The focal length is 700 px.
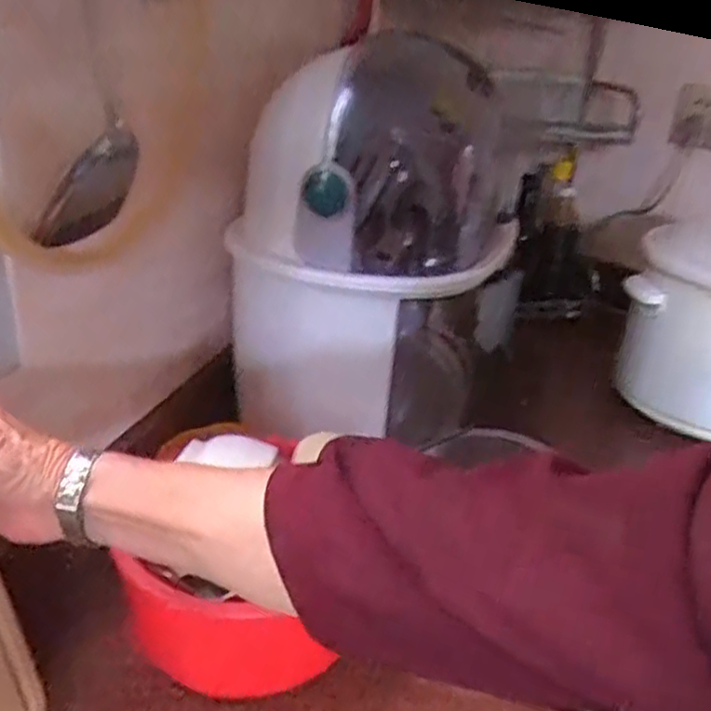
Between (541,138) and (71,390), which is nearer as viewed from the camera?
(71,390)

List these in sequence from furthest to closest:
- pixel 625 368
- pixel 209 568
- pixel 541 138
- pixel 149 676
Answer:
1. pixel 541 138
2. pixel 625 368
3. pixel 149 676
4. pixel 209 568

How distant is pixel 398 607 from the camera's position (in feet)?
1.000

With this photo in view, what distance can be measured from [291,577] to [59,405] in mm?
354

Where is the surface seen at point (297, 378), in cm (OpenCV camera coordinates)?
(-5.7, 2.2, 69.4)

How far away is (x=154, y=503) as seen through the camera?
36.3 centimetres

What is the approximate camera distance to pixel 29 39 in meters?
0.510

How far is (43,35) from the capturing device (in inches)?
20.05

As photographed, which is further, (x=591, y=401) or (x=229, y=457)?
(x=591, y=401)

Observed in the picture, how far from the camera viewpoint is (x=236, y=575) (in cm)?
35.1

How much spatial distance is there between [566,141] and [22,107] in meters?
0.738

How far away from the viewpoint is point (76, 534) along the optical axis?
1.241 feet

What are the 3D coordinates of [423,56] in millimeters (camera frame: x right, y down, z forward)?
(69, -300, 704)

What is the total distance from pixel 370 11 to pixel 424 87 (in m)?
0.151

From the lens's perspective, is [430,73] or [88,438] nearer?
[88,438]

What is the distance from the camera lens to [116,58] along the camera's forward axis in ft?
1.850

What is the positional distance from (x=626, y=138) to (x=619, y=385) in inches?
15.74

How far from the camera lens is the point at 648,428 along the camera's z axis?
36.14 inches

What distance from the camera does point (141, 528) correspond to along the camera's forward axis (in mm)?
365

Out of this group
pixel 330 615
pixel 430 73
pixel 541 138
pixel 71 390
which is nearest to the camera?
pixel 330 615

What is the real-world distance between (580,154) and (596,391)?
388 millimetres

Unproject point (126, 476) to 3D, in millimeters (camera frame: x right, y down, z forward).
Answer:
(-122, 64, 373)

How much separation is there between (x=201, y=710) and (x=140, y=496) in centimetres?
22.7
